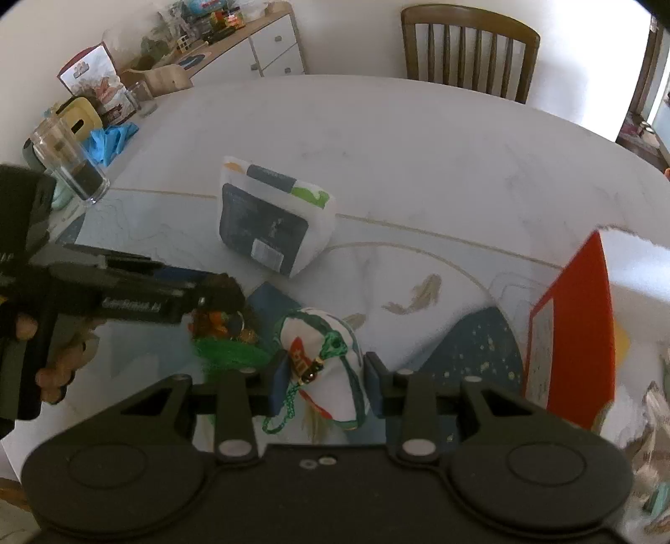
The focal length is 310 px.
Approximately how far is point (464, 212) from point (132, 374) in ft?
1.149

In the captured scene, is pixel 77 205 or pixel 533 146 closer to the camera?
pixel 533 146

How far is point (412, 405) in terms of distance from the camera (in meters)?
0.076

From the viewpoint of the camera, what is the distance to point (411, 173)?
30.2cm

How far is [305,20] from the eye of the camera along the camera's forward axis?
2.767 ft

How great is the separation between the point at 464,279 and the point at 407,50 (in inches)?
38.52

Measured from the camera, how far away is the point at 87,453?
0.042 meters

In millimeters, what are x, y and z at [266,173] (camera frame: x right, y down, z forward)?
(-48, -88, 231)

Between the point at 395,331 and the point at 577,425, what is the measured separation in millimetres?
147

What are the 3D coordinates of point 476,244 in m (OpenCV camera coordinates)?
(0.130, -0.036, 0.250)

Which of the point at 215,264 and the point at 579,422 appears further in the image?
the point at 215,264

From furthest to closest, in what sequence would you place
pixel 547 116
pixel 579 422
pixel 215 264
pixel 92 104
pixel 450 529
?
pixel 92 104 > pixel 547 116 > pixel 215 264 > pixel 579 422 > pixel 450 529

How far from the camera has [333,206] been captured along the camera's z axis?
235mm

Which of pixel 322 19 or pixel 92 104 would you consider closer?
pixel 92 104

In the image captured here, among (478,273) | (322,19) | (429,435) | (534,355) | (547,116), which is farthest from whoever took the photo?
(322,19)

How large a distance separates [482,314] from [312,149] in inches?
10.35

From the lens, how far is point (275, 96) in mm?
437

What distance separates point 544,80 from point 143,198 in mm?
1232

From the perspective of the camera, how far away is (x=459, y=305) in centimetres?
22.7

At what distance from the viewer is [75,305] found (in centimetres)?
12.8

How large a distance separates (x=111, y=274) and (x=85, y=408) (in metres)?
0.208

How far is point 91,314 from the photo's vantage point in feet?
0.443

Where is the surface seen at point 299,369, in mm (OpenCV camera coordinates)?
(-12, 37, 133)
